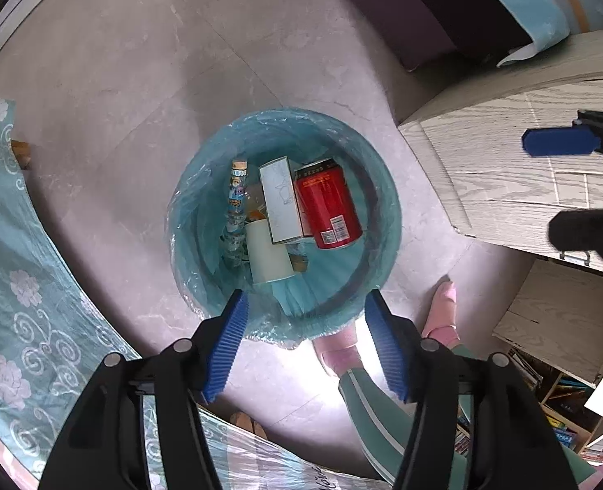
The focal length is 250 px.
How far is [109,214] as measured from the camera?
0.416 meters

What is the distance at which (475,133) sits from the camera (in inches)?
13.62

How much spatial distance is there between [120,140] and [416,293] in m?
0.815

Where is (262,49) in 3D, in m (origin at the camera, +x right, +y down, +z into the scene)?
(-0.089, -0.431, 0.428)

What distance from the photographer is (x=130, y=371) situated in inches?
2.65

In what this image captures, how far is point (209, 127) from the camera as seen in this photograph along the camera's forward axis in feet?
1.456

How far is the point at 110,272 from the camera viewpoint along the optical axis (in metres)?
0.437

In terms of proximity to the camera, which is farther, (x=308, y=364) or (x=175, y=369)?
(x=308, y=364)

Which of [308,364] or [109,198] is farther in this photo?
[308,364]

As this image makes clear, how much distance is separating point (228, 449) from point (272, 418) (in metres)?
0.215

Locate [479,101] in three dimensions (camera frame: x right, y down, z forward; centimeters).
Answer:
(30.3, -24.6, 29.8)

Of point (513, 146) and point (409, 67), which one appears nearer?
point (513, 146)

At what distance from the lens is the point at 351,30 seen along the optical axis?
1.518 ft

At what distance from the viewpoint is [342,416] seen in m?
0.696

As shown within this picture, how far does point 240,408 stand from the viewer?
58.9 centimetres

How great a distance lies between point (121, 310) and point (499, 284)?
123.2 cm

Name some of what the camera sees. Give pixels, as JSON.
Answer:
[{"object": "red can", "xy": [328, 204]}, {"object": "lined bin", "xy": [383, 194]}]

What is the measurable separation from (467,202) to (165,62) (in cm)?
76.5
